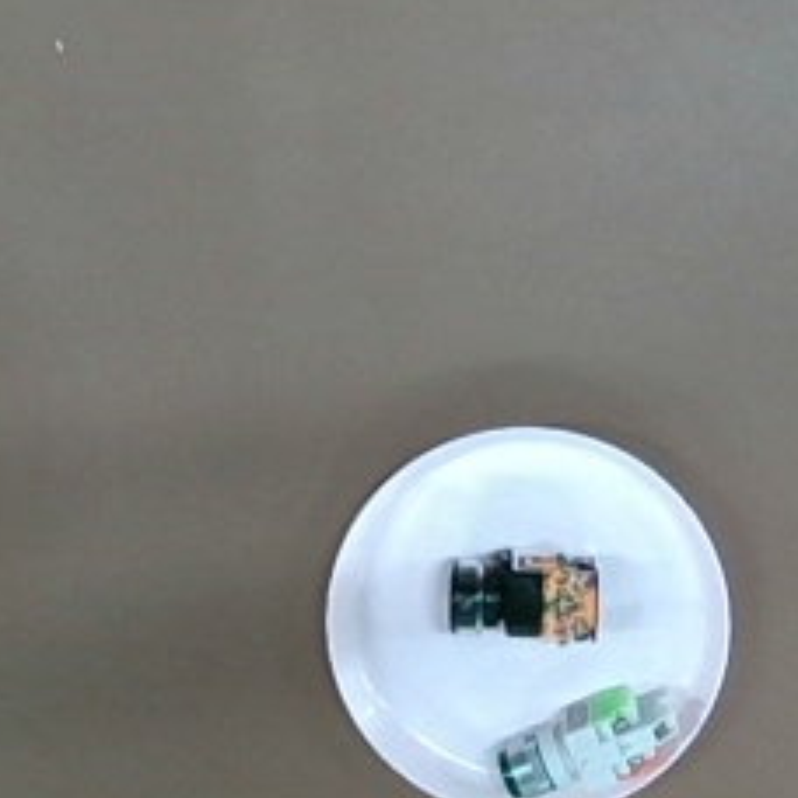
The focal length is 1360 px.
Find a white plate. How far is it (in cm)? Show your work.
Location: (435, 694)
Edges: (330, 623), (729, 623)
Size in the image = 729 − 330 = 399 px
Real size ≈ 18.3 cm
Depth = focal length × real size / size in the image = 1360 × 18.3 / 399 = 62.4 cm
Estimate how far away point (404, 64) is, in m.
0.610
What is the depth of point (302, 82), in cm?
61.2
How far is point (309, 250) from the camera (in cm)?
62.0
